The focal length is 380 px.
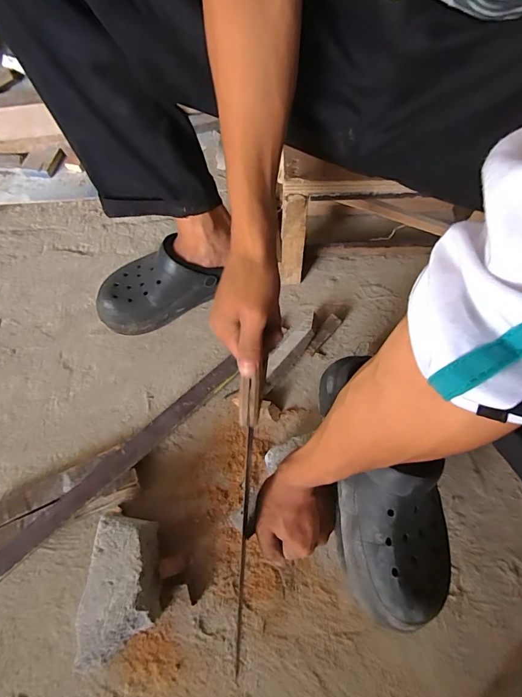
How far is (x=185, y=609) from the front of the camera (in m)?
0.471

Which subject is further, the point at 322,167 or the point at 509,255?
the point at 322,167

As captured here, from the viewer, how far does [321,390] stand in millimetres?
453

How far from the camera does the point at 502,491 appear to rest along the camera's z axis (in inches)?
20.35

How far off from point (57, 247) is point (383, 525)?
2.279ft

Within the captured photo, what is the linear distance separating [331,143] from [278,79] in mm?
105

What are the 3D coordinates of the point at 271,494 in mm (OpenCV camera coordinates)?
(11, 155, 408)

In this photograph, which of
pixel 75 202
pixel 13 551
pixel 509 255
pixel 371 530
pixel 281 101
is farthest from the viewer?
pixel 75 202

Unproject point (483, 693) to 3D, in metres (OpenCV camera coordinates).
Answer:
(0.248, 0.384, 0.426)

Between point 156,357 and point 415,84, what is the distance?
0.475 meters

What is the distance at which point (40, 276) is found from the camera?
0.676 meters

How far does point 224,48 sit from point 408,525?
45.3 cm

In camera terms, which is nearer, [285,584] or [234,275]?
[234,275]

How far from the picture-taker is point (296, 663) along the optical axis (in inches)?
17.65

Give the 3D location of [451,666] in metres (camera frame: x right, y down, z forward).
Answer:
(0.220, 0.368, 0.442)

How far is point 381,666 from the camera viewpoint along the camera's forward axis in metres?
0.443

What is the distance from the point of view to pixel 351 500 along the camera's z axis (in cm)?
38.7

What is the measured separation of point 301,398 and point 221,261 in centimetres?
24.1

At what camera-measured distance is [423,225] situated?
59.6 cm

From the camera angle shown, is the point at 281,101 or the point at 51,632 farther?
the point at 51,632

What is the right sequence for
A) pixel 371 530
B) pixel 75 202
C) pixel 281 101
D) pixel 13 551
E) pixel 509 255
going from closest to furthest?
1. pixel 509 255
2. pixel 281 101
3. pixel 371 530
4. pixel 13 551
5. pixel 75 202

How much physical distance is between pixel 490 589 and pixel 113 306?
63.3cm

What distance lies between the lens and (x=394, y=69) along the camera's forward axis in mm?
327
